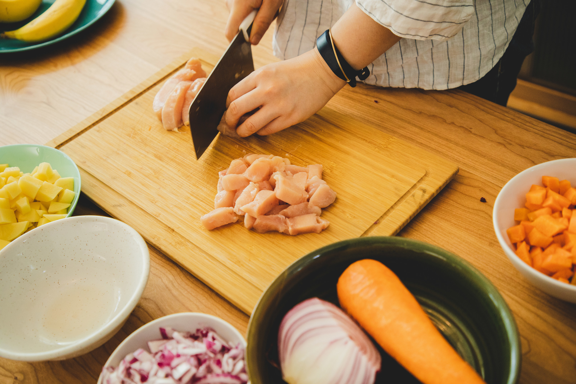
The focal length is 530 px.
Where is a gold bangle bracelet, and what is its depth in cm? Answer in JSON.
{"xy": [337, 56], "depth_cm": 63.3}
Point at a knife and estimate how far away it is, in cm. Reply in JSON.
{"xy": [220, 87], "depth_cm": 66.0}
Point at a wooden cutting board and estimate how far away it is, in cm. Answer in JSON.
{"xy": [187, 185], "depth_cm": 64.0}
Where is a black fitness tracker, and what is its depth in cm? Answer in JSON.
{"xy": [338, 60], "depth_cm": 63.6}
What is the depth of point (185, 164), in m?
0.664
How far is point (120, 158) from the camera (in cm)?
68.0
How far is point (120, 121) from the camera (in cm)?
72.7
